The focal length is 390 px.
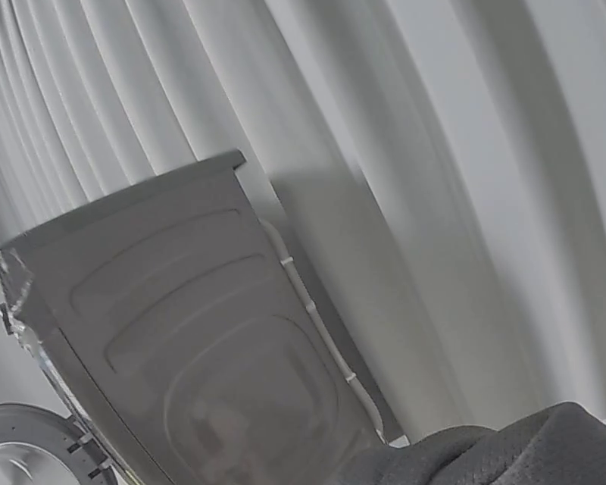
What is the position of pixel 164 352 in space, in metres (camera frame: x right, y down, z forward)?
(-0.194, 0.145, 0.529)

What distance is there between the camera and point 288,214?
0.804 meters

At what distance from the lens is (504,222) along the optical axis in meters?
0.575

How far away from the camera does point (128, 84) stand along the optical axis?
3.463 ft

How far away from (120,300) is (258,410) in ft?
0.853

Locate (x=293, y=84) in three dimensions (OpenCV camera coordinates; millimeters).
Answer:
(-26, -311, 775)

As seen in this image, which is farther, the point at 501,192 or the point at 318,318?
the point at 318,318

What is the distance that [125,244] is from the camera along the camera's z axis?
0.538 meters

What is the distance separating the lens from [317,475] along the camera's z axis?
60.4 cm

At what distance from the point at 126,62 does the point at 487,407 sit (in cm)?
124.1

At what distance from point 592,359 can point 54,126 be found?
1.911m

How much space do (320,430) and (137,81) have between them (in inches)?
38.91

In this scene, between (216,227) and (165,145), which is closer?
(216,227)

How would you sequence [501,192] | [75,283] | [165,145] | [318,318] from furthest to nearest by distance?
[165,145] > [318,318] > [501,192] > [75,283]

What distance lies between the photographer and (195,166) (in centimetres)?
63.8

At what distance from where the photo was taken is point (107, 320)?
49.5cm

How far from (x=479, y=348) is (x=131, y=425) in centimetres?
59.2

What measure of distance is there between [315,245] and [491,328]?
0.383 metres

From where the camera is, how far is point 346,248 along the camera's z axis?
2.633ft

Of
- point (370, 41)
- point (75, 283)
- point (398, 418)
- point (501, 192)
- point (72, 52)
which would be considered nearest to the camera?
point (75, 283)

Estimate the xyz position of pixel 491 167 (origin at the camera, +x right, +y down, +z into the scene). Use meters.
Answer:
(0.277, -0.122, 0.551)

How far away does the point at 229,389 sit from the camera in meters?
0.569

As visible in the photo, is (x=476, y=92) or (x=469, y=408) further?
(x=469, y=408)
